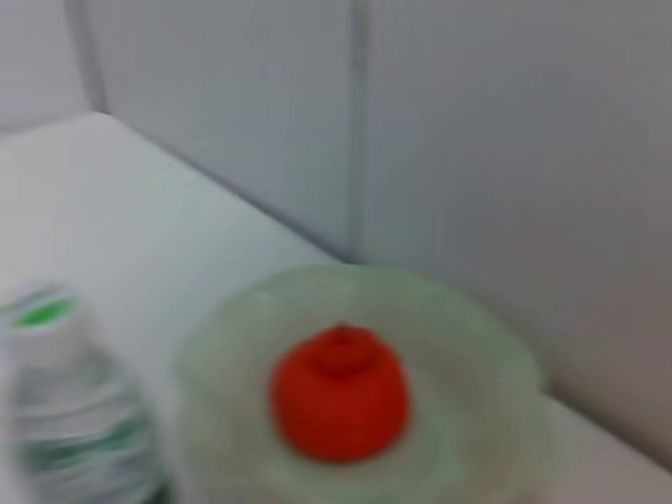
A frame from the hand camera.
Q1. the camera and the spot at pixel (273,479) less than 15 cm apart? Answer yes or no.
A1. no

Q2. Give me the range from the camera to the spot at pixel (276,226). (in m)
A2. about 0.596 m

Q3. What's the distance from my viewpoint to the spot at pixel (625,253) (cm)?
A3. about 36.6 cm

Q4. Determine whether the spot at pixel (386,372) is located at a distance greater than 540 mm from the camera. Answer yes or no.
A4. no

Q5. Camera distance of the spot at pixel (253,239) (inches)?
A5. about 22.8 in

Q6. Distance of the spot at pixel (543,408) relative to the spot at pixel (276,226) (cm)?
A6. about 31.0 cm

